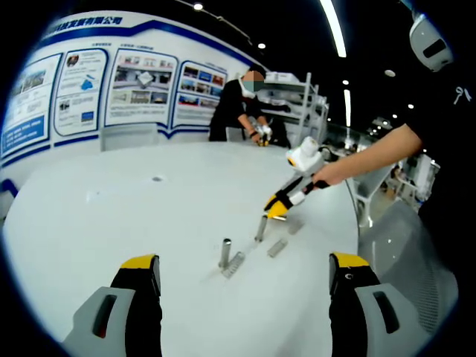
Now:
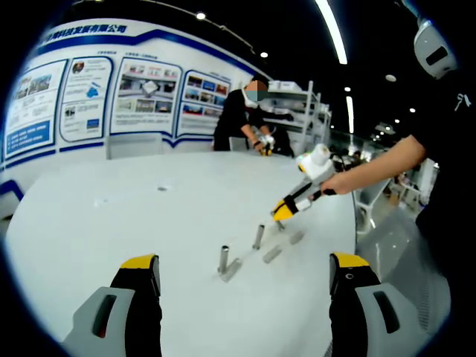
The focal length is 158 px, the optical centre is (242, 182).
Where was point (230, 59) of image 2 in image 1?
[226, 50]
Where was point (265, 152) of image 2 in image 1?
[262, 143]
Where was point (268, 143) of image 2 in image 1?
[265, 134]
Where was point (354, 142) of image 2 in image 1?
[350, 135]
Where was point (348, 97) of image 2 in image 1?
[346, 91]
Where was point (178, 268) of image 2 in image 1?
[176, 265]
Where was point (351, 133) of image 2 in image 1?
[348, 126]
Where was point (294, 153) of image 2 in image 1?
[291, 145]
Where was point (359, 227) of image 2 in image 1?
[359, 220]
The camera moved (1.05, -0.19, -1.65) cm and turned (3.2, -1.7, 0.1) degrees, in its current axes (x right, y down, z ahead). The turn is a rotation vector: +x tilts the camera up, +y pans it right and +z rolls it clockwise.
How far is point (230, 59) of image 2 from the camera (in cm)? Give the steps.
In image 1: (226, 50)
Lens distortion: too large to triangulate
Estimated depth ≈ 226.3 cm
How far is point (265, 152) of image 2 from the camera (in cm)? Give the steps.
In image 1: (262, 143)
Lens distortion: small
Without the rotation = (262, 143) rotated by (-3.2, 1.7, -0.1) degrees = (266, 152)
Shift in x = 266 - 265 = 1 px, too small to triangulate
Estimated depth ≈ 158.4 cm
